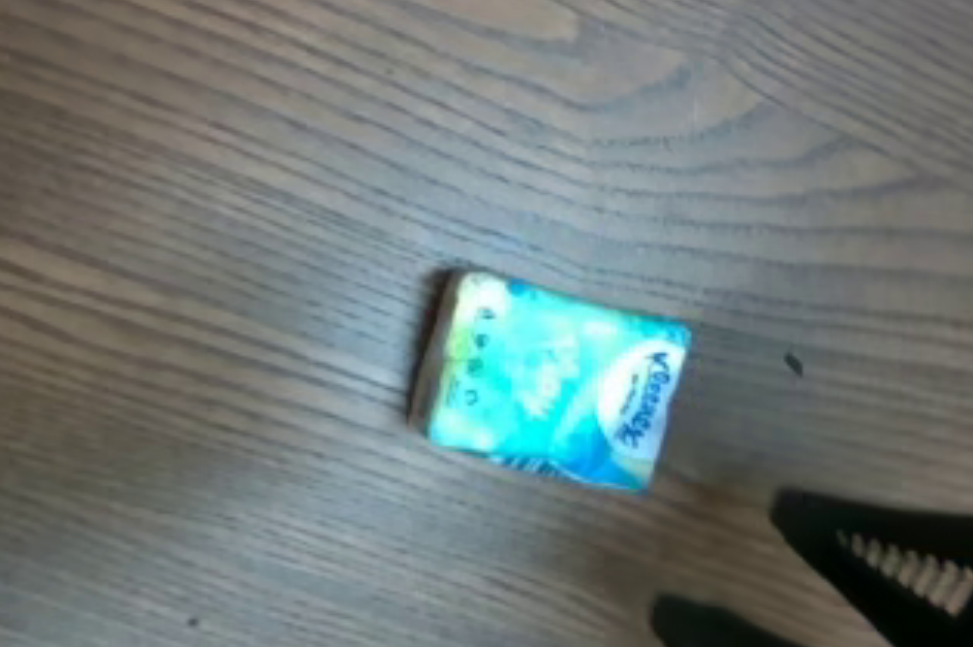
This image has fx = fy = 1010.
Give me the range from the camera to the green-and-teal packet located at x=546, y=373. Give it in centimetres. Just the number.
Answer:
29.8
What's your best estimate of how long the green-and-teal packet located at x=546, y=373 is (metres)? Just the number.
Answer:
0.076
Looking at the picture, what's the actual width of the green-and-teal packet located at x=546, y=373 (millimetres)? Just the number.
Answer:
52
